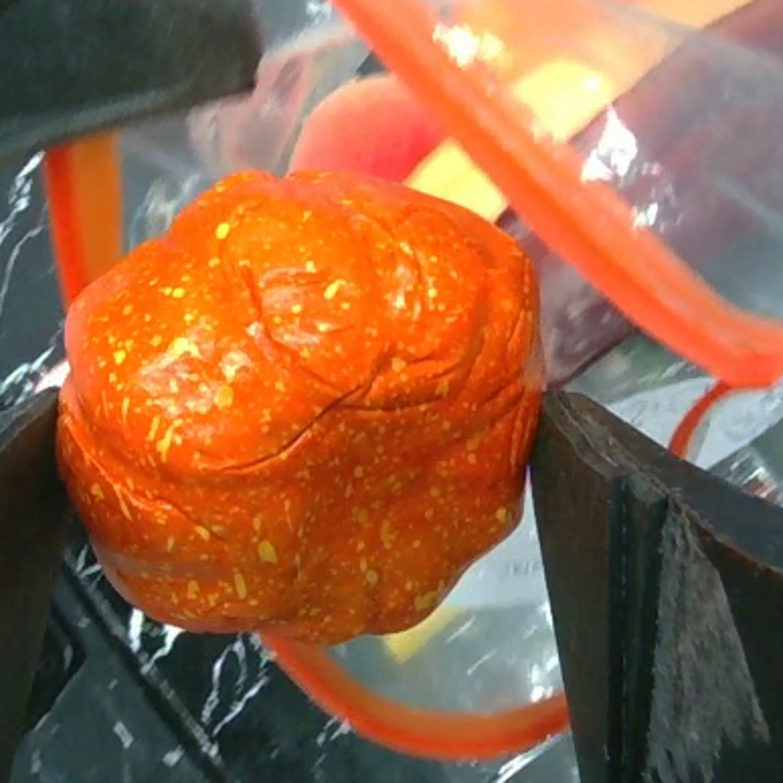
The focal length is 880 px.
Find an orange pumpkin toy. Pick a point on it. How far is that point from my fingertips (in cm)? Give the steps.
Where the fingertips would meet: pixel (308, 408), depth ≈ 14.9 cm
Orange pumpkin toy: pixel (300, 393), depth ≈ 11.1 cm
Forward = object depth − fingertip depth = 11.1 − 14.9 = -3.8 cm
Right of the fingertips ≈ 0.1 cm
Down from the fingertips ≈ -0.6 cm
Distance = √(forward² + right² + down²) = √((-3.8)² + 0.1² + (-0.6)²) = 3.8 cm
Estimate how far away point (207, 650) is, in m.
0.36
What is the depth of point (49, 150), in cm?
13.9
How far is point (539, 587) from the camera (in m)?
0.30
